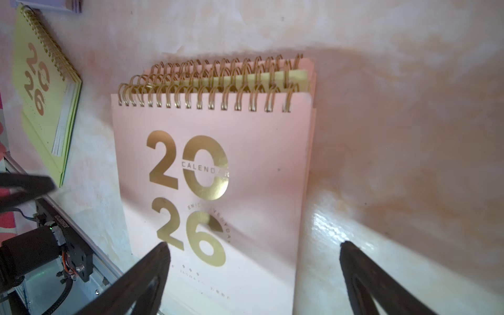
my fingertips and the pink cover located at column 263, row 140, less than 4 cm apart?
[1] Yes
[2] No
2
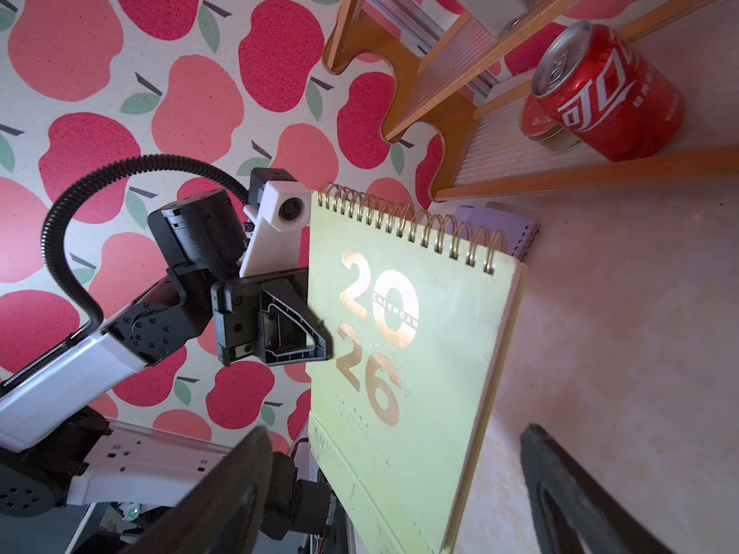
my fingertips and the yellow-green calendar, less than 3.2 cm apart?
[1] No
[2] Yes
1
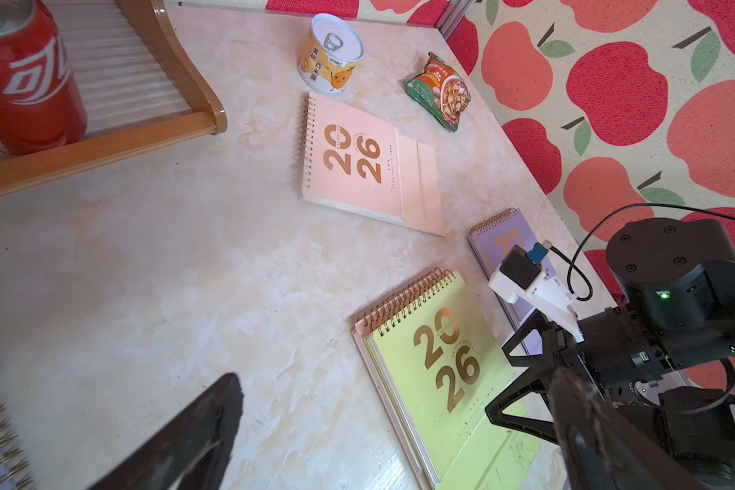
my fingertips and the red cola can, less than 60 cm apart?
[1] Yes
[2] No
1
